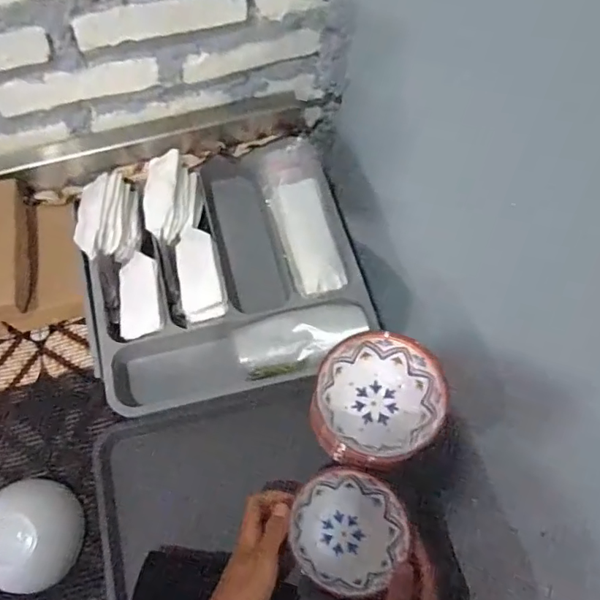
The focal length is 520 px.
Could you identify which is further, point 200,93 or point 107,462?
point 200,93

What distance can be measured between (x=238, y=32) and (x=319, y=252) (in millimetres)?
275

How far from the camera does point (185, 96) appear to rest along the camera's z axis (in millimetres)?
691

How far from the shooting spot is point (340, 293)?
25.05 inches

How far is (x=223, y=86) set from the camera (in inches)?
27.46

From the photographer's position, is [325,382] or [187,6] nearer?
[325,382]

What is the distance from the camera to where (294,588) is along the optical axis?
533 millimetres

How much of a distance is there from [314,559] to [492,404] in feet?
0.797

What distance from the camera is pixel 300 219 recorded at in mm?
669

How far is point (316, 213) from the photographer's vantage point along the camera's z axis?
0.676 meters

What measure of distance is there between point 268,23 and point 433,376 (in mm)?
451

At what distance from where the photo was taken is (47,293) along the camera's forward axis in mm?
720

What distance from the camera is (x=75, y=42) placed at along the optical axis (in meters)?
0.582

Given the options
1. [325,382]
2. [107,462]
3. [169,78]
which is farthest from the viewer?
[169,78]

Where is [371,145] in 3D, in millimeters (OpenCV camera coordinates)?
(88, -198, 727)

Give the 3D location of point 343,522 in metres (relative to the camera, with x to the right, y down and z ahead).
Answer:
(0.043, 0.236, 0.542)

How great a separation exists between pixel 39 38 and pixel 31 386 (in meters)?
0.407

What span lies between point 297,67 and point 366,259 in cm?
28.7

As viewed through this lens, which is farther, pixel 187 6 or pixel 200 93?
pixel 200 93

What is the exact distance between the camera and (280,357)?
0.588 metres

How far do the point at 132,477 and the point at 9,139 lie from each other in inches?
17.98

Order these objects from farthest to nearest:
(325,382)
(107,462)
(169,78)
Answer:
(169,78) > (107,462) > (325,382)

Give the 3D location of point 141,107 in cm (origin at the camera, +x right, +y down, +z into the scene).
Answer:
(-20.8, -24.5, 67.9)
